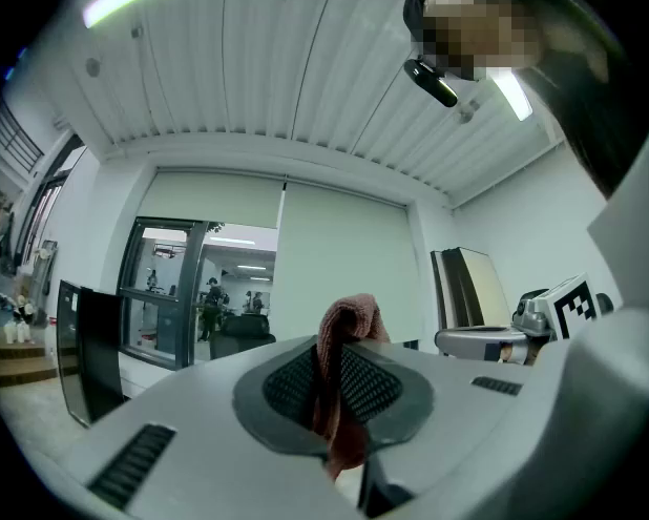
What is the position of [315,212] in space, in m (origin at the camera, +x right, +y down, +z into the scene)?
(-0.101, -0.533, 1.736)

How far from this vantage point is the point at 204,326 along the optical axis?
4.241 feet

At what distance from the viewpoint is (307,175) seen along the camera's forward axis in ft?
5.753

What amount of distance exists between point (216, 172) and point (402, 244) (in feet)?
8.184

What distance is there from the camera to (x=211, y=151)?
1313 millimetres

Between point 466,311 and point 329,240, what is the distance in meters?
1.758

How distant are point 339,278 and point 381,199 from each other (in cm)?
131.3

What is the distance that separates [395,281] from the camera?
5.857ft

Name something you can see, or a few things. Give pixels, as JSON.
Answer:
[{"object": "cloth", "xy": [346, 330]}]

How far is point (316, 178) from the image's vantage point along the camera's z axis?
5.852 feet

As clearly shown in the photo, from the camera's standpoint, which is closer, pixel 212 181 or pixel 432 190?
pixel 212 181

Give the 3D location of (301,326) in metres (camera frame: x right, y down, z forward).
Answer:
(-0.208, 0.610, 1.391)

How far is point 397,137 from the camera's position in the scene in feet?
4.754

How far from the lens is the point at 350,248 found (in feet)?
5.688

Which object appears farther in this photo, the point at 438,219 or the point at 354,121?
the point at 438,219

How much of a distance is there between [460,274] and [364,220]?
1324mm

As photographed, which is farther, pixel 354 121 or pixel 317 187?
pixel 317 187

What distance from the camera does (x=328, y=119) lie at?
52.52 inches
